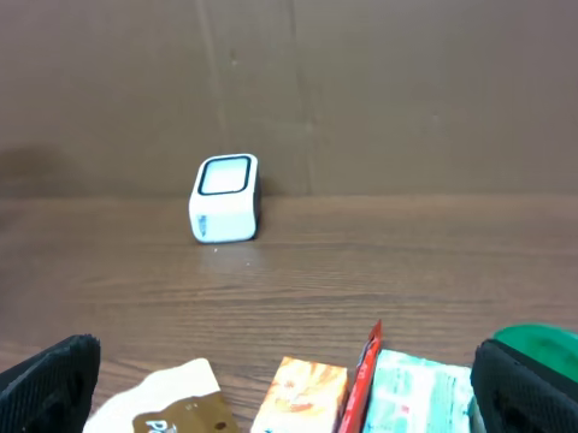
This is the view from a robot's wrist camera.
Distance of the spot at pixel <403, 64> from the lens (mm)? Maybe 524 mm.
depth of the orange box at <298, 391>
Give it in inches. The depth is 10.8 in.
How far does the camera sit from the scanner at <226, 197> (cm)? Somewhere near 52.0 cm.
